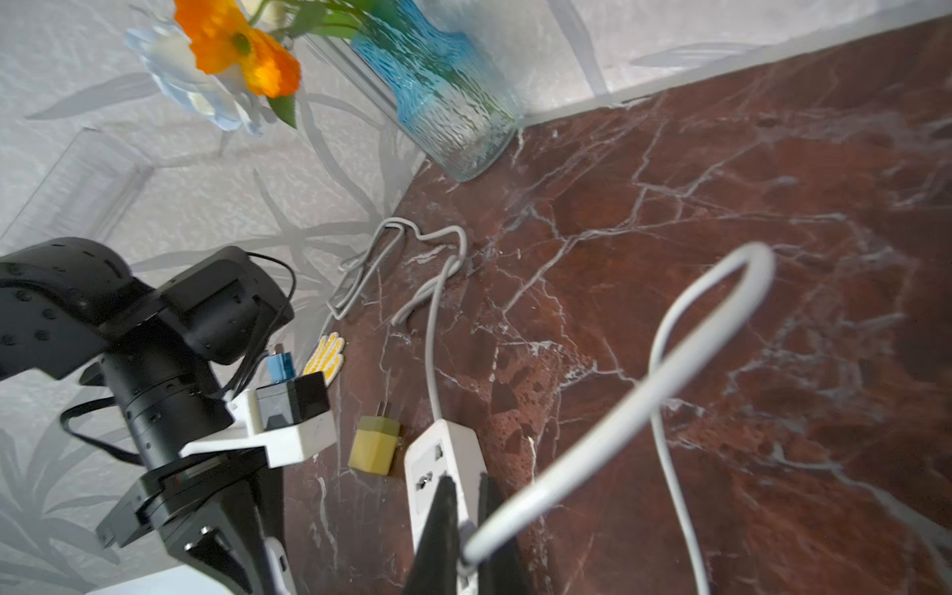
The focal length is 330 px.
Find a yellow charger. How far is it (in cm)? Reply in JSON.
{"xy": [378, 430], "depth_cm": 30.8}
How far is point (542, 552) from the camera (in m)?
0.18
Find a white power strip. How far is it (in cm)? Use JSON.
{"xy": [444, 451], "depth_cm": 22.8}
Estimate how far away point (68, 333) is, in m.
0.20
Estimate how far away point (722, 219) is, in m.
0.20
